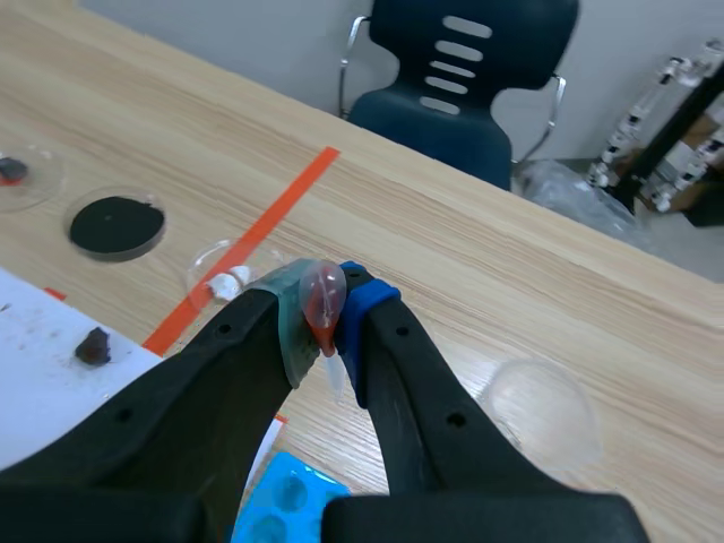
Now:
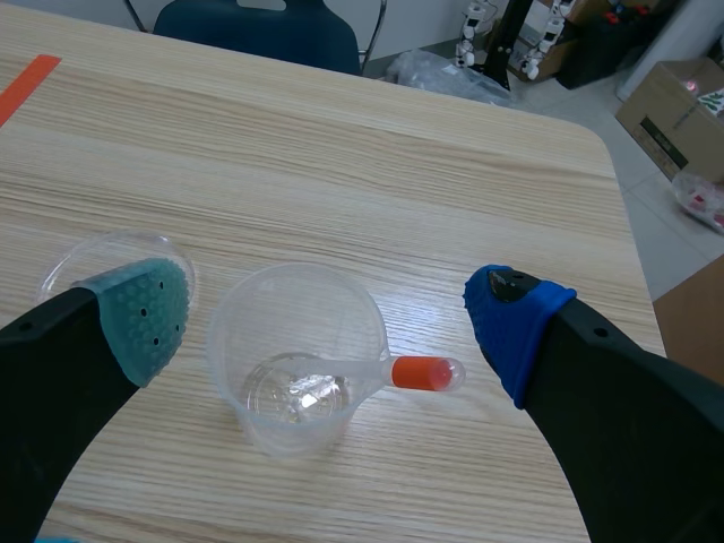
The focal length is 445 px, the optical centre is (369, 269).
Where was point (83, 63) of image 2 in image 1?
[353, 158]
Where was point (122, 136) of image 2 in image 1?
[377, 219]
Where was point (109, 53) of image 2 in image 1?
[370, 154]
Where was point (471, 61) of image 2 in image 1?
[603, 183]
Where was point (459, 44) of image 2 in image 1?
[595, 164]
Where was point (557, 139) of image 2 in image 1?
[705, 297]
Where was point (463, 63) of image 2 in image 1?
[594, 183]
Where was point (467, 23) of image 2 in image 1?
[608, 149]
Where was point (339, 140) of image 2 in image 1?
[529, 258]
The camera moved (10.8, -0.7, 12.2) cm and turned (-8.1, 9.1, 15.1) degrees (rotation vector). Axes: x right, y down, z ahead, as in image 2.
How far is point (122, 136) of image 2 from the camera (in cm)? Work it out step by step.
Same point in image 1: (377, 219)
Lens distortion: small
Without the rotation = (377, 219) rotated by (8.1, -9.1, -15.1) degrees = (283, 163)
Disparity in x = 283 - 122 = 161 px
Pixels from centre = 283 - 369 = -86 px
Depth = (focal length * move right - pixels from centre * move ahead) / disparity = (445 * 10.8 - (-86) * 12.2) / 161 = (4806 - (-1049.2)) / 161 = 5855.2 / 161 = 36.4 cm
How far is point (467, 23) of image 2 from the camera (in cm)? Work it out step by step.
Same point in image 1: (608, 149)
Lens distortion: small
Without the rotation = (608, 149) rotated by (8.1, -9.1, -15.1) degrees = (489, 39)
Disparity in x = 489 - 467 = 22 px
Pixels from centre = 489 - 369 = 120 px
Depth = (focal length * move right - pixels from centre * move ahead) / disparity = (445 * 10.8 - 120 * 12.2) / 22 = (4806 - 1464) / 22 = 3342 / 22 = 151.9 cm
